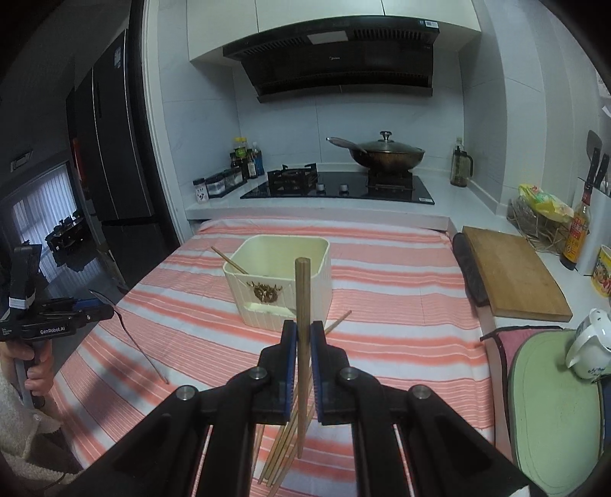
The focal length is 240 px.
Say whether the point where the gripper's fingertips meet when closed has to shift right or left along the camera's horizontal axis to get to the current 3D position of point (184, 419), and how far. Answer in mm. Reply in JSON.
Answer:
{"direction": "left", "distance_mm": 36}

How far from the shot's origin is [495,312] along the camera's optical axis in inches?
10.81

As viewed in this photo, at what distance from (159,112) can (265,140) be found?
673 mm

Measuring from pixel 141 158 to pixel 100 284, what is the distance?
2124 mm

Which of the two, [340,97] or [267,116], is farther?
[267,116]

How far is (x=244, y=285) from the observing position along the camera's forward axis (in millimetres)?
359

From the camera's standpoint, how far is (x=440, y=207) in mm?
674

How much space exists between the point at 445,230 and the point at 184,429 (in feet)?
2.51

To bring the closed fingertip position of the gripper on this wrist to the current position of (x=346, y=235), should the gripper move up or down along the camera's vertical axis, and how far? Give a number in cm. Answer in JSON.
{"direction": "up", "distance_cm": 12.0}

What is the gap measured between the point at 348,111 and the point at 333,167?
1.056ft

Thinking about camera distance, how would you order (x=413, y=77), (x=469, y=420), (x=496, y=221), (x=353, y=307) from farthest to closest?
(x=413, y=77), (x=496, y=221), (x=353, y=307), (x=469, y=420)

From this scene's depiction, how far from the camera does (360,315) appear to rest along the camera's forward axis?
1.346ft

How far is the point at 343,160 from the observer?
1.17m

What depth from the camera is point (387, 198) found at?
2.437 feet

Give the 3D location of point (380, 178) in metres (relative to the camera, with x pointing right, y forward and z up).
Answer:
(0.315, 0.856, 0.341)

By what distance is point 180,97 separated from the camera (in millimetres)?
740

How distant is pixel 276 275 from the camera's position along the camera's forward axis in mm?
494

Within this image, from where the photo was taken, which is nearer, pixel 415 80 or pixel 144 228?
pixel 415 80

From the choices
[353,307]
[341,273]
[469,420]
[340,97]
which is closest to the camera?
[469,420]

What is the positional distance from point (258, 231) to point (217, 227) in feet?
0.59

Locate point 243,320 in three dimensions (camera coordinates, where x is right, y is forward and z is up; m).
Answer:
(-0.109, 0.420, -0.105)

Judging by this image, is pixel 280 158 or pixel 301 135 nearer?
pixel 301 135

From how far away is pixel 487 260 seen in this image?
1.223ft

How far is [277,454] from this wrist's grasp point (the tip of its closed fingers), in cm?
22.4

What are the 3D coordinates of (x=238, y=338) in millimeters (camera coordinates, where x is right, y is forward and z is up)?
(-114, 397, -132)

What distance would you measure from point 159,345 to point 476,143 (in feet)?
4.29

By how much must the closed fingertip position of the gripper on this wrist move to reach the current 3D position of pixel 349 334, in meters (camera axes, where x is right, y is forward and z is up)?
(0.080, 0.251, -0.082)
